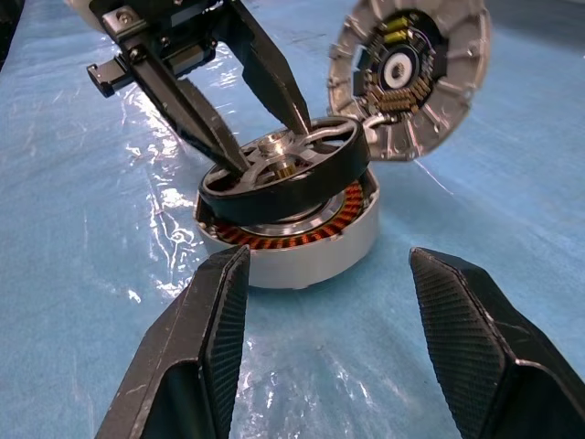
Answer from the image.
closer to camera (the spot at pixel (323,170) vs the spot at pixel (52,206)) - The spot at pixel (323,170).
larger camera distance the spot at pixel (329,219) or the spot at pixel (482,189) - The spot at pixel (482,189).
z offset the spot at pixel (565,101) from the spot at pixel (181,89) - 0.138m.
